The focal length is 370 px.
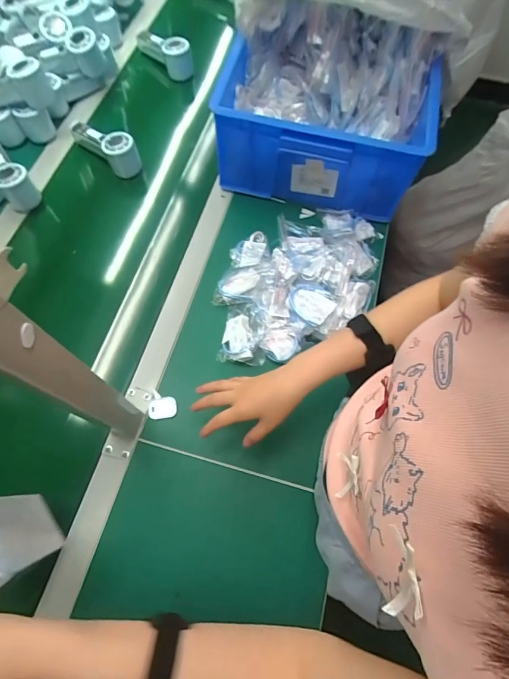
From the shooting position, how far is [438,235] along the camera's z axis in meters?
1.07

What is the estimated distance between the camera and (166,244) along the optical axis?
0.69 m

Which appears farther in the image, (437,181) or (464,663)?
(437,181)

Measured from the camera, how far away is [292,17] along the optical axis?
1.947 ft

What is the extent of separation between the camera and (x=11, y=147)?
2.411 ft

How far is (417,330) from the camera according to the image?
10.86 inches

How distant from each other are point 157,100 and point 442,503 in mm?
1069

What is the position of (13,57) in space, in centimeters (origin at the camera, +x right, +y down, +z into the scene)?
(-42.6, -49.7, 65.9)

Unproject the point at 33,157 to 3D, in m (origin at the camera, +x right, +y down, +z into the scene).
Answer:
(-0.450, -0.371, 0.759)

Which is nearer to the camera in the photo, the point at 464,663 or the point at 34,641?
the point at 464,663

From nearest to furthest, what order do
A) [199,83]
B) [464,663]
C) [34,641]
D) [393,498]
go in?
1. [464,663]
2. [393,498]
3. [34,641]
4. [199,83]

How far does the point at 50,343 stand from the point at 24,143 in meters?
0.67

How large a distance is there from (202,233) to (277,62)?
0.33 metres

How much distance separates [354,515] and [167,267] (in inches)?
20.60

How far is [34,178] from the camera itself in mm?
788

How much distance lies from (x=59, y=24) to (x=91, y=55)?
74 millimetres

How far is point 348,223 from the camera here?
0.65 m

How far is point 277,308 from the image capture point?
1.910 feet

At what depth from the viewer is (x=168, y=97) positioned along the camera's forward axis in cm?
91.7

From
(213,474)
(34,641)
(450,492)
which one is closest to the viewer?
(450,492)

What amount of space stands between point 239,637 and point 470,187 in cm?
105.5

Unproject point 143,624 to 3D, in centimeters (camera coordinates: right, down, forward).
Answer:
(-8.9, 22.7, 29.7)
